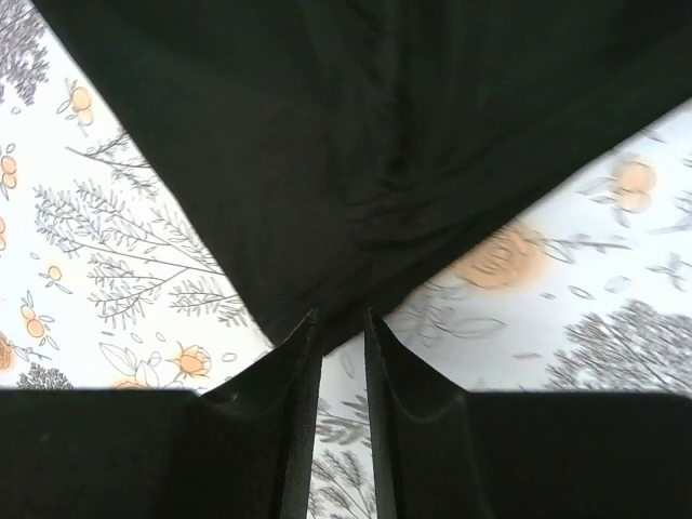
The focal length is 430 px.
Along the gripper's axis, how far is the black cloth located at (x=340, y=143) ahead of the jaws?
Roughly 5.7 cm

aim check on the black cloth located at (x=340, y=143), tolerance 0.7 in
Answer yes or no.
No

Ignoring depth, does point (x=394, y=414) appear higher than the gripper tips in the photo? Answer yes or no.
No

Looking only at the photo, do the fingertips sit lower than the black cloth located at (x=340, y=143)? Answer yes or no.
Yes

